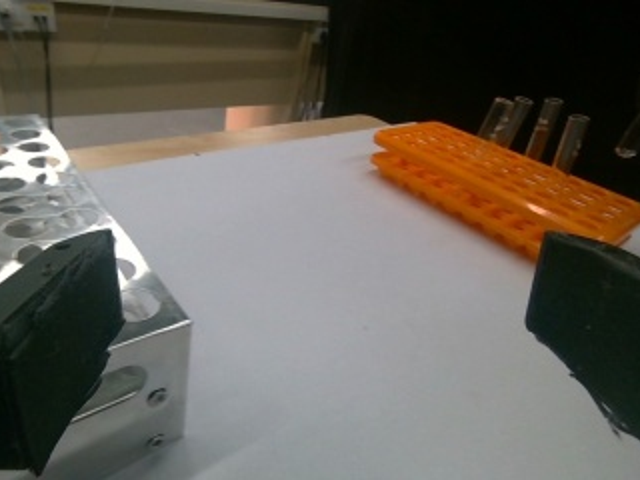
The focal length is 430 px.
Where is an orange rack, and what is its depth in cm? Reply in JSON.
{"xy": [513, 195], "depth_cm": 37.9}
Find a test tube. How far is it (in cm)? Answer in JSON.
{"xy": [577, 123], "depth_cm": 36.2}
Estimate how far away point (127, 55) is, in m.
1.50
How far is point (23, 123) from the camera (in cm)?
30.0
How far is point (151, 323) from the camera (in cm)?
15.9
